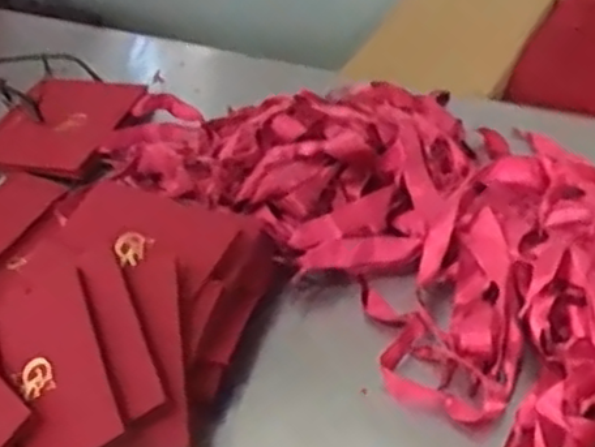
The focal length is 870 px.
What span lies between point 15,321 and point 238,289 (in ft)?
0.516

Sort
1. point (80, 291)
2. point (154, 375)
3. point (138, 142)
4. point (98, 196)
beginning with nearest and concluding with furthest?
point (154, 375) → point (80, 291) → point (98, 196) → point (138, 142)

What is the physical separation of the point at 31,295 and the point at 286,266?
0.620ft

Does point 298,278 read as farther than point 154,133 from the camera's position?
No

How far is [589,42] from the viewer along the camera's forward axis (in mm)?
955

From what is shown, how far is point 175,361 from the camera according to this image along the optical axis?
561mm

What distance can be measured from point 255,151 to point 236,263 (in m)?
0.173

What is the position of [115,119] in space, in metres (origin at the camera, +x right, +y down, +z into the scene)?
(-0.175, -0.100, 0.841)

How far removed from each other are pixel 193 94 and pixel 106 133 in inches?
5.55

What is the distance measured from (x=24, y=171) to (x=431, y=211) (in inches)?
15.05

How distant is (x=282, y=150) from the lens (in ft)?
2.364

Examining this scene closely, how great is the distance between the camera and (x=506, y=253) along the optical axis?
2.067 ft

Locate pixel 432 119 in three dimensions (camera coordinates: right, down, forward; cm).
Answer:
(11.4, -8.8, 74.0)

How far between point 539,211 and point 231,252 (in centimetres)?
23.3

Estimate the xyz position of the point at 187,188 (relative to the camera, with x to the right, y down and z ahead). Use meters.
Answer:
(-0.094, -0.030, 0.746)

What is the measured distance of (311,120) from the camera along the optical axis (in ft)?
2.397

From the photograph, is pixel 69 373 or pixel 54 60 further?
pixel 54 60

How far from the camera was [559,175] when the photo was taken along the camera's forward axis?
26.84 inches

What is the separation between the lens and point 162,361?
1.850 ft

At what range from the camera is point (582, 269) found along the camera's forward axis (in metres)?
0.588

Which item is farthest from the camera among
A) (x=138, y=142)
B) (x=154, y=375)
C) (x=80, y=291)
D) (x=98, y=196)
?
(x=138, y=142)

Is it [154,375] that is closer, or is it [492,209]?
[154,375]

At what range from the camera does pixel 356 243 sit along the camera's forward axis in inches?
25.70
